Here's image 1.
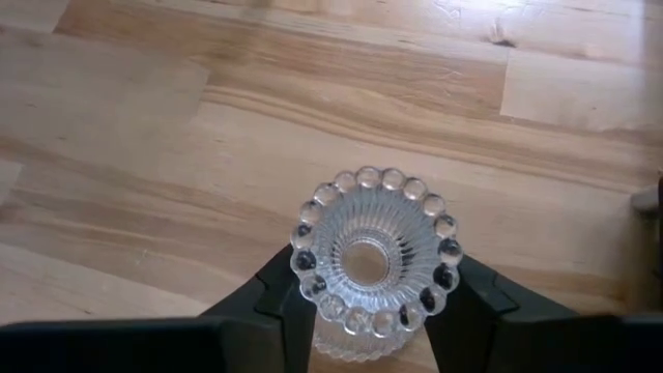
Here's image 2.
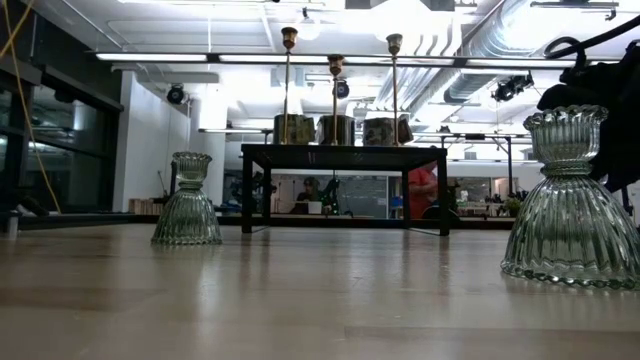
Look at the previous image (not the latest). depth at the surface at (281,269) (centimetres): 7.7
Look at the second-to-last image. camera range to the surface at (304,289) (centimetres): 7.4
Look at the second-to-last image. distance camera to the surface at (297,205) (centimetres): 18.0
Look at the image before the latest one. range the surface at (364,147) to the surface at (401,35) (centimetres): 7.8
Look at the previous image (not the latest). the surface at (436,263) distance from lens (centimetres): 8.1
